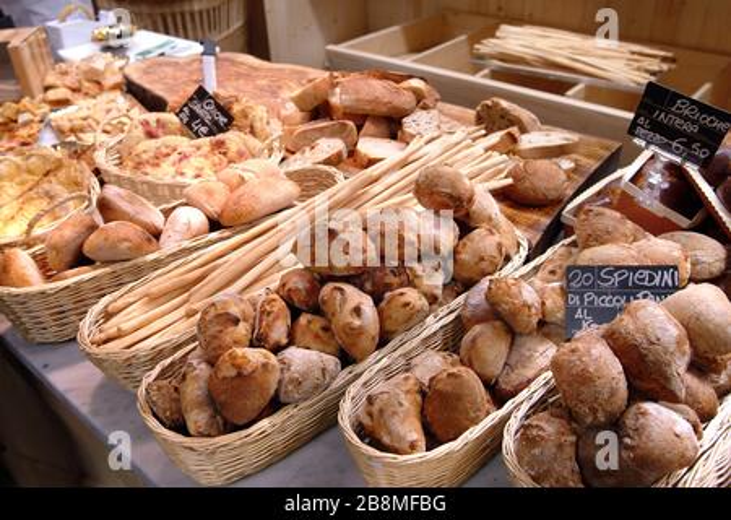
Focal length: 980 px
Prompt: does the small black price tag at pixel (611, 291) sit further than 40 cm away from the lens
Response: yes

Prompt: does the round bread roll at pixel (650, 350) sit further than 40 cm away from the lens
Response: yes

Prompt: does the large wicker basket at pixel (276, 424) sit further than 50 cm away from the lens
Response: yes

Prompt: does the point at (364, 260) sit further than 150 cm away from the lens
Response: no

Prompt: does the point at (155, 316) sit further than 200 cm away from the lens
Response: no

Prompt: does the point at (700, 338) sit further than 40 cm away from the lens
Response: yes

